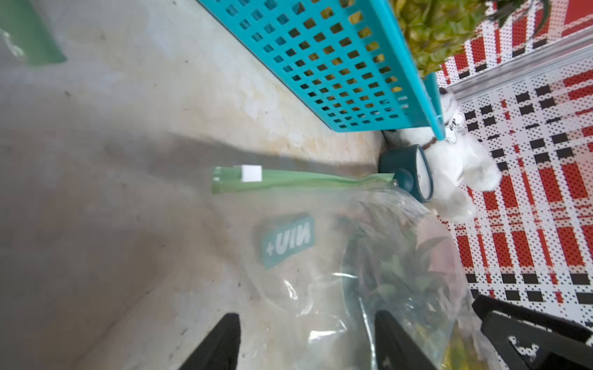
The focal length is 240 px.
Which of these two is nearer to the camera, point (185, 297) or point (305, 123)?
point (185, 297)

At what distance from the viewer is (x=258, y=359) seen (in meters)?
0.15

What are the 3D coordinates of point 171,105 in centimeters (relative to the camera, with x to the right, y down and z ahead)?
(-7.0, -4.2, 13.7)

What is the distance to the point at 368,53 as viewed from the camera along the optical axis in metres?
0.16

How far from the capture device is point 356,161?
30.9cm

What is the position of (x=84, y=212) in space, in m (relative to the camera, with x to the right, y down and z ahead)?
(-0.087, 0.011, 0.100)

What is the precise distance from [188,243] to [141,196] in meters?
0.03

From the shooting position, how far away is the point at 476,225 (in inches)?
20.99

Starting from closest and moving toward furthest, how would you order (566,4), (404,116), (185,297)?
(185,297) → (404,116) → (566,4)

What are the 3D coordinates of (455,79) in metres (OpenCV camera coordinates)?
(0.398, -0.248, 0.581)

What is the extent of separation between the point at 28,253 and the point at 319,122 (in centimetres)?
22.6

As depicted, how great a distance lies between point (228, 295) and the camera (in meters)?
0.14

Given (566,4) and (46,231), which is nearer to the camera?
(46,231)

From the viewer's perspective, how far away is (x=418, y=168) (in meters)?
0.35

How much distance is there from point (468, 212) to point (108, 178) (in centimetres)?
44.6

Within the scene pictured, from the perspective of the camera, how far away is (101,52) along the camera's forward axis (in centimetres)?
11.6

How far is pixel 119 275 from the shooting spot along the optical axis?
10.4 centimetres

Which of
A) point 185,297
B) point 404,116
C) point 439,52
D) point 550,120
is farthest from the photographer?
point 550,120

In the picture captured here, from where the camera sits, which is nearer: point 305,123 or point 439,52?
point 439,52

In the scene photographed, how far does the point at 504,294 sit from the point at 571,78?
1.478ft

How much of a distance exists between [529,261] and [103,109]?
68.9 cm

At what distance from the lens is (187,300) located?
12.3cm

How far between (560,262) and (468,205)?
26.7 centimetres
